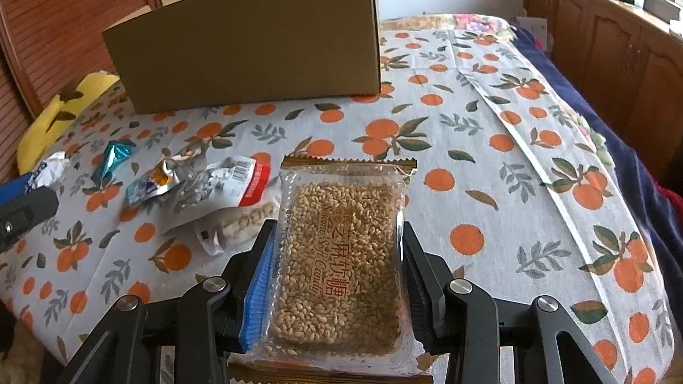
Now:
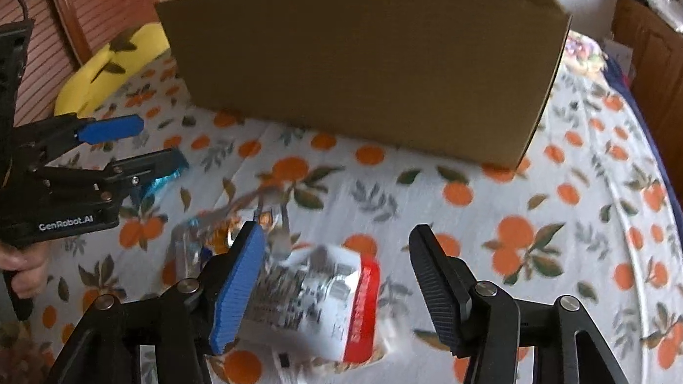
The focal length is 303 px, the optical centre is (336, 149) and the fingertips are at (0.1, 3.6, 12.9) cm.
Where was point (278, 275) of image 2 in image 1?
[197, 174]
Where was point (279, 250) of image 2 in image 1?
[198, 166]
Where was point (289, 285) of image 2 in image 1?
[204, 177]
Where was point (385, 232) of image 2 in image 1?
[277, 147]
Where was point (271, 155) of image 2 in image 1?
[195, 127]
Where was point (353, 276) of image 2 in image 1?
[249, 167]
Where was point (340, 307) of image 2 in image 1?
[238, 183]
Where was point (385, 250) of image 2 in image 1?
[276, 157]
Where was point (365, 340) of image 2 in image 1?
[255, 195]
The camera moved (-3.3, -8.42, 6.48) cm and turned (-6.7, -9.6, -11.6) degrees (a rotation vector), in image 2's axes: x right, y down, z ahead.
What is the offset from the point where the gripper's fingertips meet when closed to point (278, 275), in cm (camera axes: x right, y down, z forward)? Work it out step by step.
Match in image 1: (197, 174)
Lens distortion: small
Corrected for the turn = (197, 174) rotated by (6.7, 9.6, 11.6) degrees = (256, 116)
Disparity in y = 116 - 275 = -159 px
Pixels from centre = 116 - 149 = -33 px
Depth = (focal length * move down - pixels from centre * move ahead) / disparity = (303 * (-8.42) - (-33) * 6.48) / (-159) = (-2551.26 - (-213.84)) / (-159) = -2337.42 / (-159) = 14.7 cm
Right of the camera ~ -3.0 cm
Down from the camera ~ 6.6 cm
Offset = (right, down, depth) - fingertips = (-3.0, 6.6, 14.7) - (0.1, 3.6, 12.9) = (-3.1, 3.0, 1.8) cm
Would the fingertips close on that exact spot? no
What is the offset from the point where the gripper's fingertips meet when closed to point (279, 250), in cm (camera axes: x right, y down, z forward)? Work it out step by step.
Match in image 1: (198, 166)
Lens distortion: small
Corrected for the turn = (198, 166) rotated by (6.7, 9.6, 11.6) degrees = (258, 109)
Disparity in y = 109 - 250 = -141 px
Pixels from centre = 109 - 149 = -40 px
Depth = (focal length * move down - pixels from centre * move ahead) / disparity = (303 * (-8.42) - (-40) * 6.48) / (-141) = (-2551.26 - (-259.2)) / (-141) = -2292.06 / (-141) = 16.3 cm
Right of the camera ~ -3.2 cm
Down from the camera ~ 5.7 cm
Offset = (right, down, depth) - fingertips = (-3.2, 5.7, 16.3) - (0.1, 3.6, 12.9) = (-3.3, 2.1, 3.4) cm
Would the fingertips close on that exact spot? no
